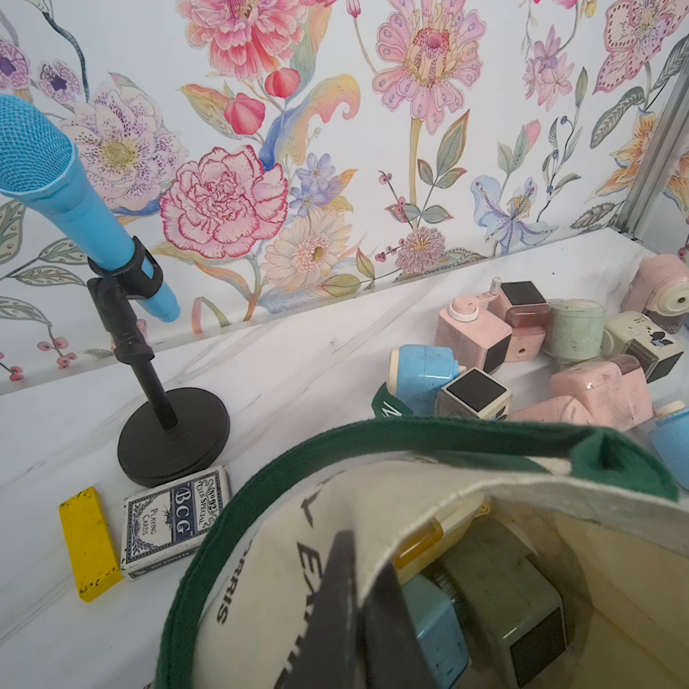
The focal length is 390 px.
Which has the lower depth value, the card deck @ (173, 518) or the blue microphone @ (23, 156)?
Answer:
The blue microphone.
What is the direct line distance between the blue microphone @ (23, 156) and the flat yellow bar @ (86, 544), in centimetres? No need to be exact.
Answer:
~29 centimetres.
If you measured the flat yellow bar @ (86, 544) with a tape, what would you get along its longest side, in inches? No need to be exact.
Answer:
~4 inches.
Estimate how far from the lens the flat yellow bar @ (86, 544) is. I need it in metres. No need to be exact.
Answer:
~0.33 metres.
